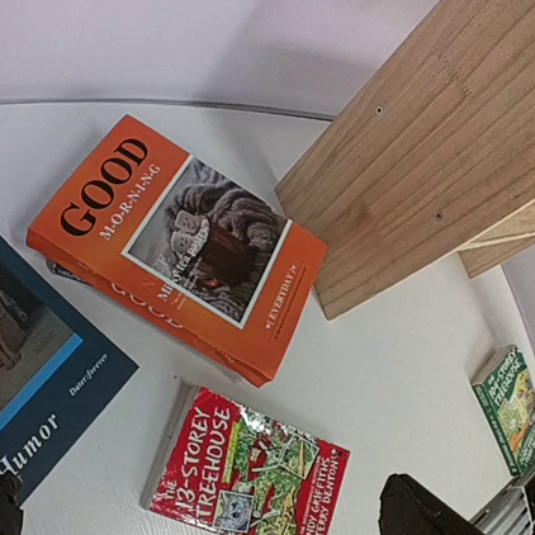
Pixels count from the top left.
- Judging by the camera view, is the red Treehouse book near 238,474 within 0.7 m of the gripper's fingertips, straight-line?
[1] Yes [2] No
- [1] Yes
- To put the red Treehouse book near 238,474 at the orange GOOD book near 146,223, which way in the frame must it move? Choose up or down.
[1] down [2] up
- [2] up
- Is a 0.2 m forward movement of the gripper going to undershoot the orange GOOD book near 146,223 with the fingertips?
[1] Yes [2] No
- [1] Yes
- As seen from the wrist camera, should the orange GOOD book near 146,223 be pushed left or right so that it lines up with the gripper?
[1] left [2] right
- [2] right
